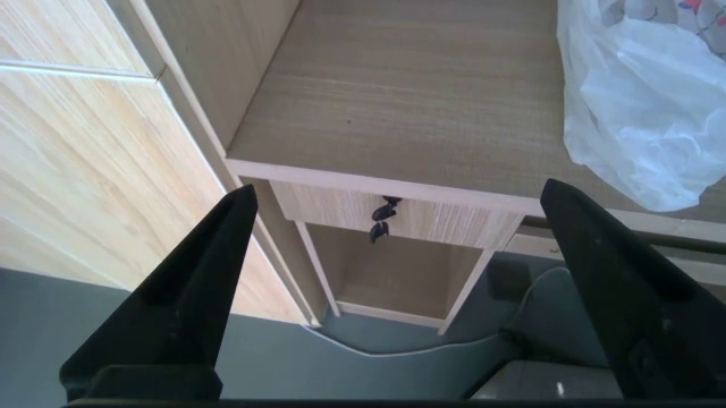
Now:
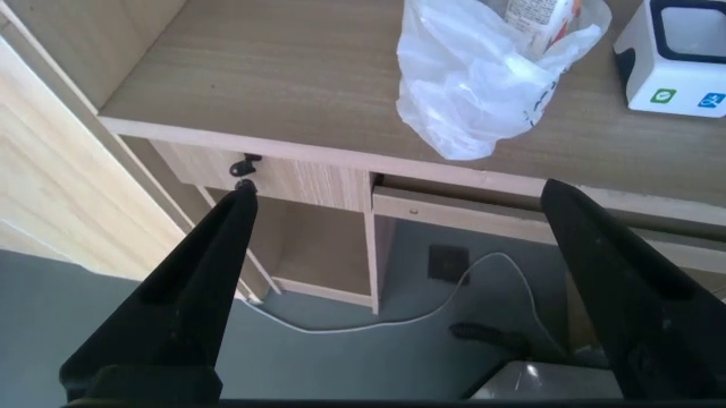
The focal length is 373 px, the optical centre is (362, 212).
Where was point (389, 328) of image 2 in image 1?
[455, 349]
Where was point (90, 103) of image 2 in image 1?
[220, 146]
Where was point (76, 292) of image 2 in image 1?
hidden
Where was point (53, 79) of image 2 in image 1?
[194, 124]
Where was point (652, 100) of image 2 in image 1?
out of view
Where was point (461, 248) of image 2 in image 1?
[521, 265]
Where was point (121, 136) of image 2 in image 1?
[241, 177]
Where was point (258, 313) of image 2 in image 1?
[315, 336]
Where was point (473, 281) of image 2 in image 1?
[536, 298]
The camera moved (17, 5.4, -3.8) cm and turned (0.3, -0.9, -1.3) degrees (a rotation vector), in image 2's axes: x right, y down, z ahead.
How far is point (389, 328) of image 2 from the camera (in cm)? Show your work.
Match in image 1: (455, 349)
Lens distortion: small
Without the rotation = (455, 349) rotated by (-0.3, 0.9, 1.3) degrees = (458, 354)
Disparity in x = 458 - 389 = 69 px
Pixels from centre = 458 - 362 = 96 px
Depth = (focal length * move right - pixels from centre * move ahead) / disparity = (373 * 17 - 96 * (-3.8)) / 69 = (6341 - (-364.8)) / 69 = 6705.8 / 69 = 97.2 cm
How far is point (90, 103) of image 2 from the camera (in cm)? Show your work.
Match in image 1: (220, 146)
Lens distortion: small
Without the rotation = (220, 146) rotated by (-0.3, 0.9, 1.3) degrees = (228, 145)
Disparity in x = 228 - 90 = 138 px
Pixels from centre = 228 - 362 = -134 px
Depth = (focal length * move right - pixels from centre * move ahead) / disparity = (373 * 17 - (-134) * (-3.8)) / 138 = (6341 - 509.2) / 138 = 5831.8 / 138 = 42.3 cm
